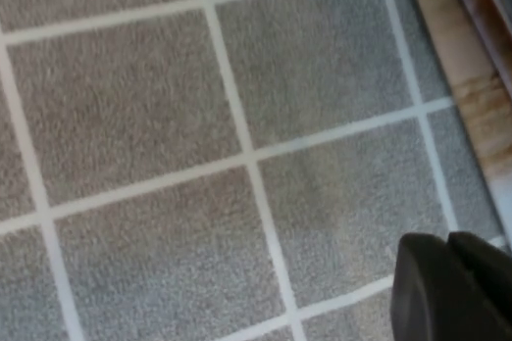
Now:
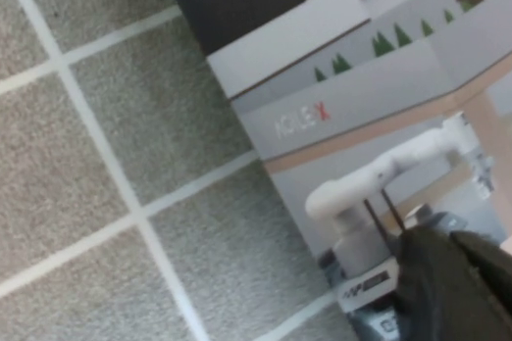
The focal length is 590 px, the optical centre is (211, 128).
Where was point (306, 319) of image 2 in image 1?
[341, 139]
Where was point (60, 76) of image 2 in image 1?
out of view
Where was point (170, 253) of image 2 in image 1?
[230, 41]
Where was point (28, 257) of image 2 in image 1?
[101, 3]
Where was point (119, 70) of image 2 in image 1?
out of view
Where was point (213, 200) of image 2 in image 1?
[279, 4]
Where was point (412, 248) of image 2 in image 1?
on the gripper
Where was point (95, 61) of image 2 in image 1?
out of view
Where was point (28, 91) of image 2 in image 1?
out of view
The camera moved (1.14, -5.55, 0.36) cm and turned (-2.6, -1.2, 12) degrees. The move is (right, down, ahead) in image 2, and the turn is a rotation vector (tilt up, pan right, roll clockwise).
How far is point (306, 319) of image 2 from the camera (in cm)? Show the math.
Same point in image 1: (341, 139)
Lens distortion: small
With the camera's turn undone = (341, 139) rotated by (2.6, 1.2, -12) degrees = (351, 84)
Parallax in y = 84 - 319 = -235 px
Pixels from centre = 84 - 128 = -44 px
Depth = (focal length * move down - pixels from centre * move ahead) / parallax = (590 * (-5.55) - (-44) * 0.36) / (-235) = (-3274.5 - (-15.84)) / (-235) = -3258.66 / (-235) = 13.9 cm
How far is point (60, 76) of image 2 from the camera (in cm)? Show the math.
Same point in image 1: out of view, so can't triangulate
Depth by eye ~ 13.1 cm
